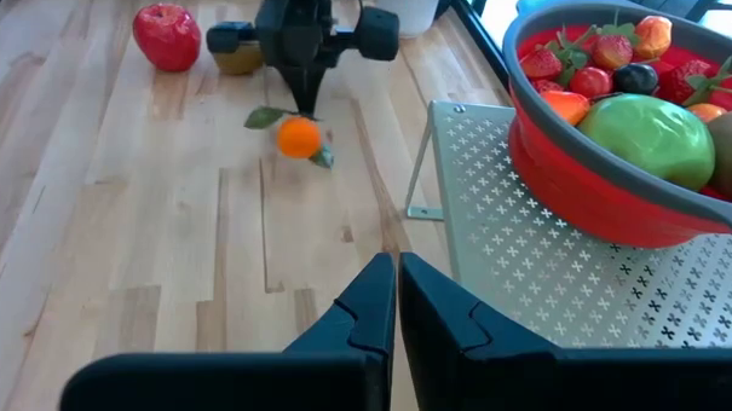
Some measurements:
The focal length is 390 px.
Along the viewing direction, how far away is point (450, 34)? The depth is 66.5 cm.
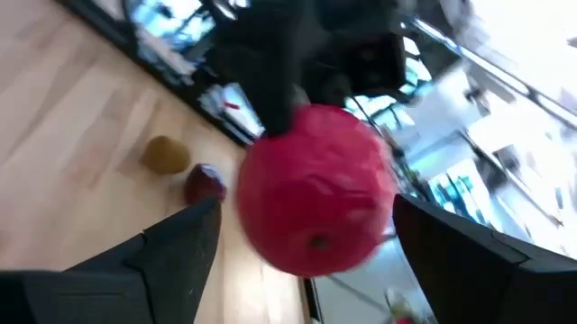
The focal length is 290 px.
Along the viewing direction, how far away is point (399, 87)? The depth is 21.2 cm.
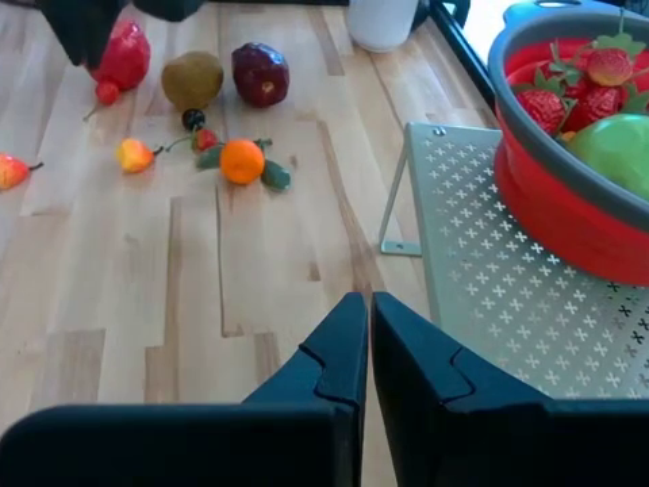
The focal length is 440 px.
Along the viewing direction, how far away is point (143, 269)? The depth is 37.8 cm.
